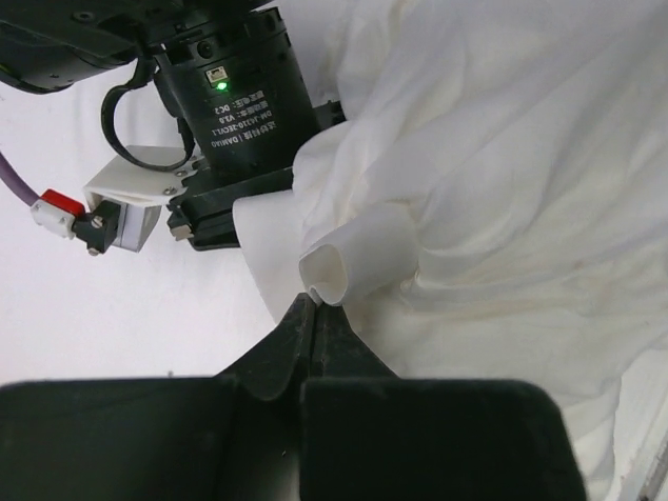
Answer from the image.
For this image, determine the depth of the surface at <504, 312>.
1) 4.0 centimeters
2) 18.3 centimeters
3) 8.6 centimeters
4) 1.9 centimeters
2) 18.3 centimeters

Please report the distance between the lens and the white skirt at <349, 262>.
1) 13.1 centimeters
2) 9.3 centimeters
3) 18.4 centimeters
1) 13.1 centimeters

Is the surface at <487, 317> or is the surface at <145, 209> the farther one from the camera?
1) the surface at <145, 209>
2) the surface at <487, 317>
1) the surface at <145, 209>

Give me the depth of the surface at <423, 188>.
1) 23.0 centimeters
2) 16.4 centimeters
2) 16.4 centimeters

